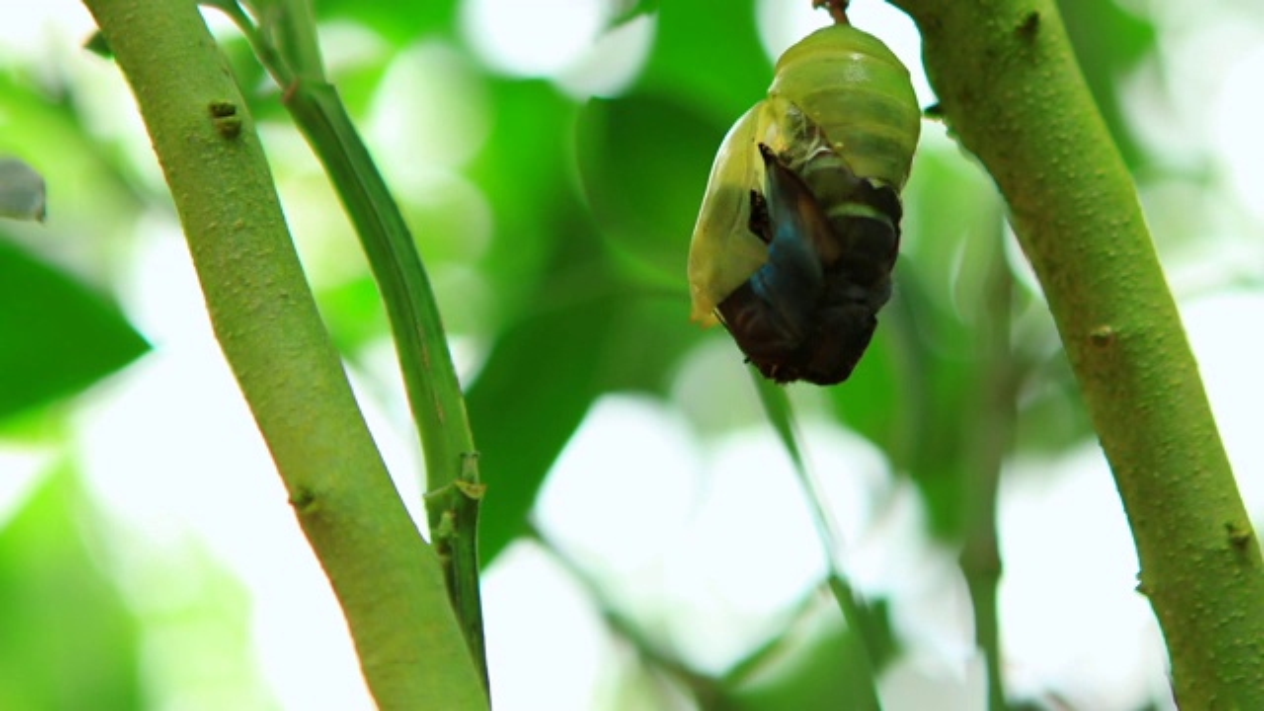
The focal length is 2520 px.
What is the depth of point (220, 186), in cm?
19.5
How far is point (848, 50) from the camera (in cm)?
22.4
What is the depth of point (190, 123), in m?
0.196
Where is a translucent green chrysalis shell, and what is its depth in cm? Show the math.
Location: (808, 208)
Edges: (765, 374), (856, 30)
Size in pixels = sqrt((856 - 765)**2 + (374 - 30)**2) = 356 px
Real size ~ 3.1 cm
Distance = focal length * real size / size in pixels = 2520 * 3.1 / 356 = 21.9 cm
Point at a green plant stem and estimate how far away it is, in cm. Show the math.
Location: (409, 346)
Edges: (326, 85), (486, 684)
Size in pixels = sqrt((486 - 326)**2 + (684 - 85)**2) = 620 px
Real size ~ 5.2 cm
Distance = focal length * real size / size in pixels = 2520 * 5.2 / 620 = 21.1 cm
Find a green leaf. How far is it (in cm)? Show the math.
Location: (565, 372)
Edges: (482, 561), (625, 277)
Size in pixels = sqrt((625 - 482)**2 + (561 - 277)**2) = 318 px
Real size ~ 3.9 cm
Distance = focal length * real size / size in pixels = 2520 * 3.9 / 318 = 30.9 cm
